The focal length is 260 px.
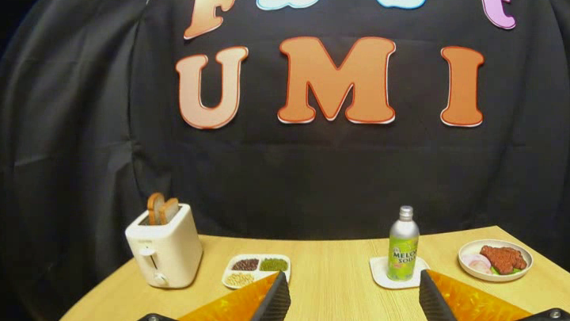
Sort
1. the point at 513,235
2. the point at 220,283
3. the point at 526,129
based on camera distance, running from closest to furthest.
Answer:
the point at 220,283 → the point at 526,129 → the point at 513,235

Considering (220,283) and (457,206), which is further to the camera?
(457,206)

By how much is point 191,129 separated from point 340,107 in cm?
52.3

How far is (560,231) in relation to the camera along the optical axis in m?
0.532

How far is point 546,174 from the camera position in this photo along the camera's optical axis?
0.579 meters

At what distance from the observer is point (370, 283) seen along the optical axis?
47.4 centimetres

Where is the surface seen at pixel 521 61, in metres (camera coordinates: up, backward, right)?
(0.432, -0.560, 0.788)

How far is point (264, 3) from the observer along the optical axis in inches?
29.97

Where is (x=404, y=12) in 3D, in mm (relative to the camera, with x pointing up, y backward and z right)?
(566, -648, 346)

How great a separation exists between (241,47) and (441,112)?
69.4 cm

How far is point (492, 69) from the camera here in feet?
1.978

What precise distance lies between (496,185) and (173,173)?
1.190m

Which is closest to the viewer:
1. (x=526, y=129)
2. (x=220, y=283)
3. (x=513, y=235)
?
(x=220, y=283)

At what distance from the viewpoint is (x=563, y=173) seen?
55.0 cm

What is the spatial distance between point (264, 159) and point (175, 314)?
572 mm

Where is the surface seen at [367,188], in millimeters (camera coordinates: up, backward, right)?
(-97, -751, 248)

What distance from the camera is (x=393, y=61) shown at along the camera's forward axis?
68.1 cm

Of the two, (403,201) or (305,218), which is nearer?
(403,201)

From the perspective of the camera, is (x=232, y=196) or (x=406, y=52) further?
(x=232, y=196)

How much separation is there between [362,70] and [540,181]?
79.8cm

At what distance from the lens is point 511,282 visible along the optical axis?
0.326 metres

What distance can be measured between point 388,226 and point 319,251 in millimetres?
259

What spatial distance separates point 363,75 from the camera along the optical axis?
708 mm
